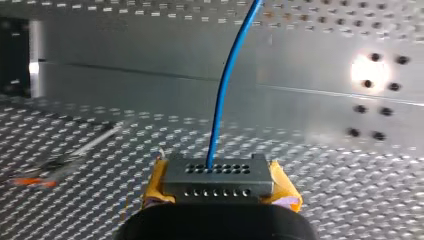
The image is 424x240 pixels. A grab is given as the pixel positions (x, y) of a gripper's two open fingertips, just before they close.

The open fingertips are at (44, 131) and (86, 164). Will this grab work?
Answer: No

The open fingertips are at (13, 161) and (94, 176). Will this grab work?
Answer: Yes

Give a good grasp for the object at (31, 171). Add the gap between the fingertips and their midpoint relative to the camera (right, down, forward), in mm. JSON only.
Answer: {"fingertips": [[51, 152], [55, 183]], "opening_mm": 31, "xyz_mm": [-147, 37, 280]}

